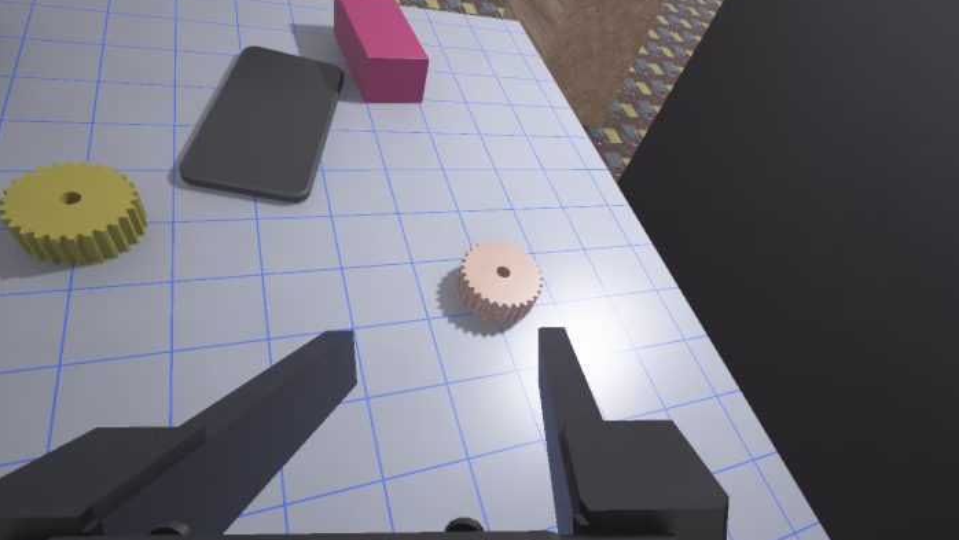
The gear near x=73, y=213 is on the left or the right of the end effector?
Left

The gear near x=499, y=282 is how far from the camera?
Approx. 0.294m

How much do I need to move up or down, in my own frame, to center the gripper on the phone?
Up by 0.100m

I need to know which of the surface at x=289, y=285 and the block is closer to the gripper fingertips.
The surface at x=289, y=285

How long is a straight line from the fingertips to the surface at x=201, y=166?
Approx. 0.221m

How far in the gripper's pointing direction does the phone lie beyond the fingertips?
Approx. 0.176m

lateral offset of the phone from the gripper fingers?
Left by 0.137m

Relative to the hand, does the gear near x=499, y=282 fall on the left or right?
Right

